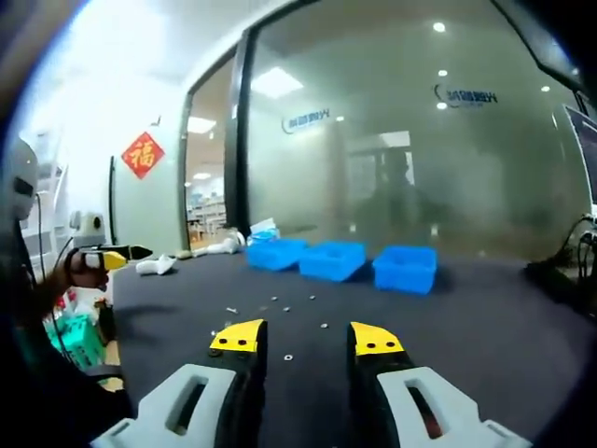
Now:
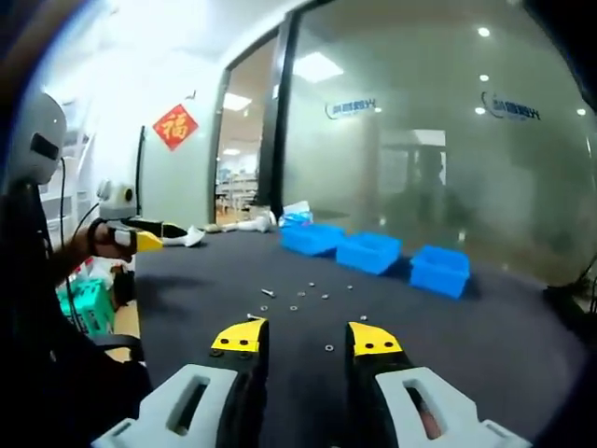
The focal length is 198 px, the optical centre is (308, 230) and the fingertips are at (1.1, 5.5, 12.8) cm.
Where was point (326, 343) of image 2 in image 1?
[286, 353]
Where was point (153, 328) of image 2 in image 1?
[130, 354]
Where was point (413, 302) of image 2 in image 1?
[378, 305]
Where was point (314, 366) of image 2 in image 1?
[274, 375]
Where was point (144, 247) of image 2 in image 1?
[110, 266]
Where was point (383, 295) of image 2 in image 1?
[346, 301]
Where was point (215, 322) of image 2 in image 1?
[186, 345]
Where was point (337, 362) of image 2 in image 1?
[296, 371]
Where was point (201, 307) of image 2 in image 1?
[172, 331]
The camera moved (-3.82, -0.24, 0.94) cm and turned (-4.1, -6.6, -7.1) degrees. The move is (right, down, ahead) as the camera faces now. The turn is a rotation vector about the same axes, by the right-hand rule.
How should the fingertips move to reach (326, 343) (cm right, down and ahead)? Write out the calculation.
Same point in image 1: (286, 353)
Lens distortion: too large to triangulate
Depth ≈ 19.4 cm
Right of the camera ≈ 2.1 cm
Down from the camera ≈ 12.7 cm
Offset = (right, down, depth) − fingertips = (2.1, 12.7, 19.4) − (1.1, 5.5, 12.8) = (1.0, 7.2, 6.6) cm
Between the fingers? no
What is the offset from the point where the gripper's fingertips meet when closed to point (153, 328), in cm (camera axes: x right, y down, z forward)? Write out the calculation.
Same point in image 1: (130, 354)
Lens distortion: too large to triangulate
Depth ≈ 16.6 cm
Right of the camera ≈ -19.2 cm
Down from the camera ≈ 12.2 cm
Offset = (right, down, depth) − fingertips = (-19.2, 12.2, 16.6) − (1.1, 5.5, 12.8) = (-20.3, 6.7, 3.8) cm
Between the fingers? no
